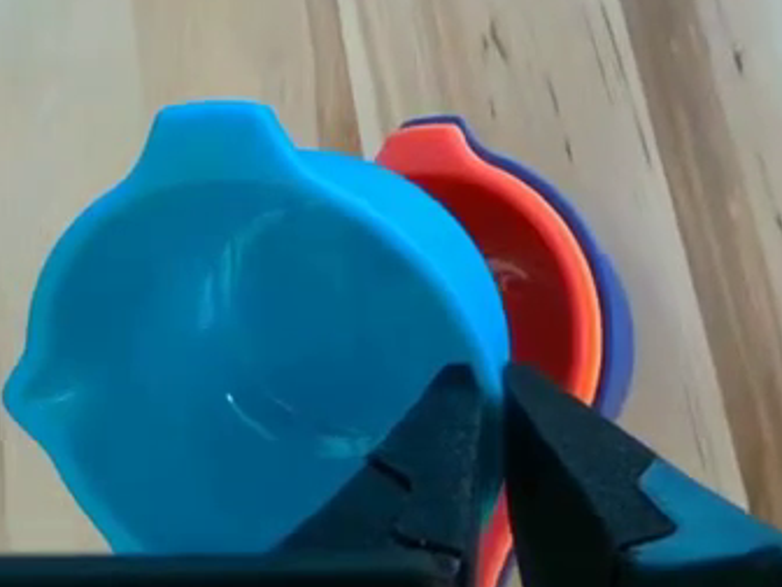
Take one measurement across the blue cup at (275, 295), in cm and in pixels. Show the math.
Actual size ≈ 7.1 cm
Edge pixels: (30, 434), (438, 204)
Size in pixels = √((438 - 30)² + (434 - 204)²) = 468 px
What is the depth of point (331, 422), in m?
0.14
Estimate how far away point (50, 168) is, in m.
0.31
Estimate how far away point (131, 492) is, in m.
0.12
